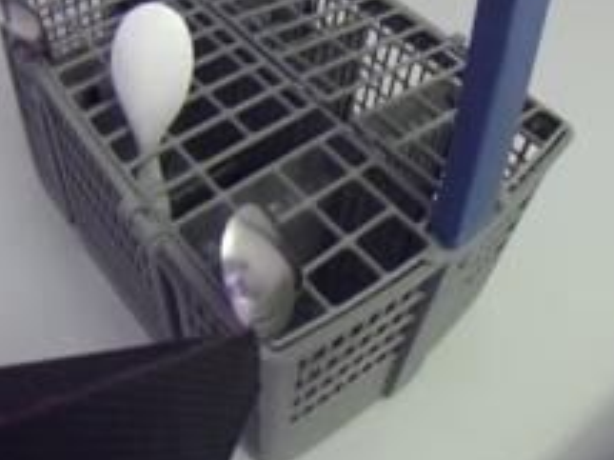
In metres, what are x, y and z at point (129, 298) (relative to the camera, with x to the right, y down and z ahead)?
(-0.080, 0.031, 0.282)

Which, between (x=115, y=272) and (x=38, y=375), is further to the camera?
(x=115, y=272)

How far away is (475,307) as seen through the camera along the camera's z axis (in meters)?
0.318

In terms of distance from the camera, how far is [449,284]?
0.705 feet

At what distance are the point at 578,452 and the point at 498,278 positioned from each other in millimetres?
102

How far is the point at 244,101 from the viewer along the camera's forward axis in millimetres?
230

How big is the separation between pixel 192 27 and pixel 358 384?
151mm

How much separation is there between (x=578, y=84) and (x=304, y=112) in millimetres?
311

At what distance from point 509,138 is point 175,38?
0.327 ft

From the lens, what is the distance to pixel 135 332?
0.968ft

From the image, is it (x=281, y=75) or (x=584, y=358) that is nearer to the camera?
(x=281, y=75)

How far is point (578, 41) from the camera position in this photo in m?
0.482

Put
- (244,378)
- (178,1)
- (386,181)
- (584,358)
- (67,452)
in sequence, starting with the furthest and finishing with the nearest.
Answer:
(584,358)
(178,1)
(386,181)
(244,378)
(67,452)

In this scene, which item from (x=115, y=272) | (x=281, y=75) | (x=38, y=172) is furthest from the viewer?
(x=38, y=172)

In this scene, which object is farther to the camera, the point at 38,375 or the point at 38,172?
the point at 38,172

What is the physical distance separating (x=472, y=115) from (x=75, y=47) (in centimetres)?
15.7

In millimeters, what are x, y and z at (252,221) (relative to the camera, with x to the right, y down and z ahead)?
(-13, -2, 154)

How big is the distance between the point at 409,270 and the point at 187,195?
7.2 cm

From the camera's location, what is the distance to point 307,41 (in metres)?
0.244

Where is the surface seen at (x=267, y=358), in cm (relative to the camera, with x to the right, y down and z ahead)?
(-1.1, 3.2, 16.3)

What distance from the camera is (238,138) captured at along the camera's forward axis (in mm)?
214

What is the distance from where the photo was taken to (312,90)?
0.222 metres

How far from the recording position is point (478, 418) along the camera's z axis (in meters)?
0.281
